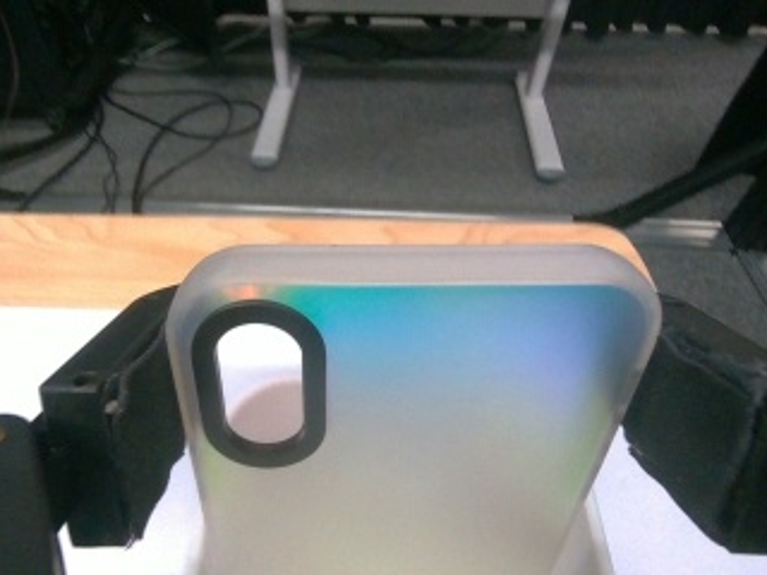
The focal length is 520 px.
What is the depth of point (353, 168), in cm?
139.6
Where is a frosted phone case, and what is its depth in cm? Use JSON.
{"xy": [418, 408], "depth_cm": 7.4}
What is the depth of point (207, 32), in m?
1.488
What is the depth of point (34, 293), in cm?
31.2
